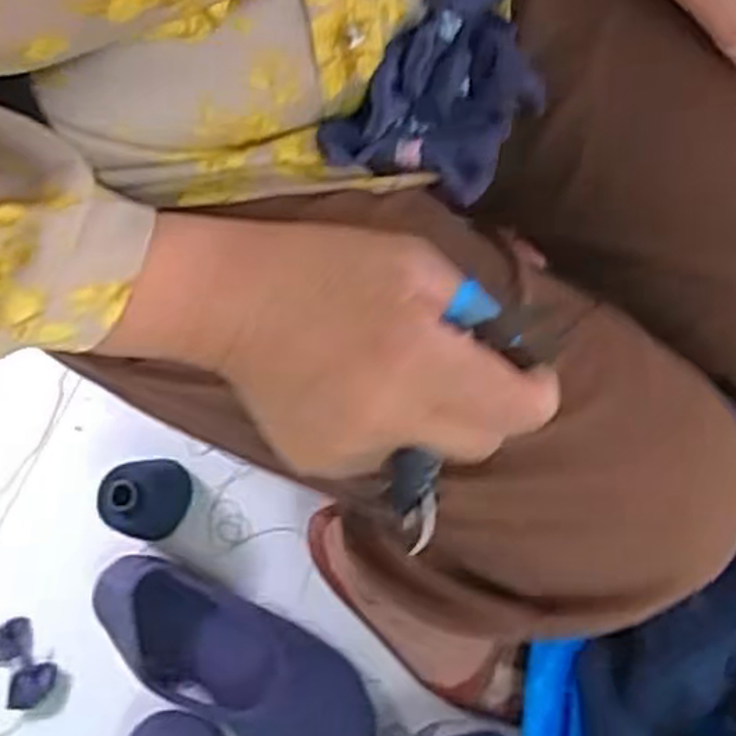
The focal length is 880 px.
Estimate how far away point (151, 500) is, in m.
0.712
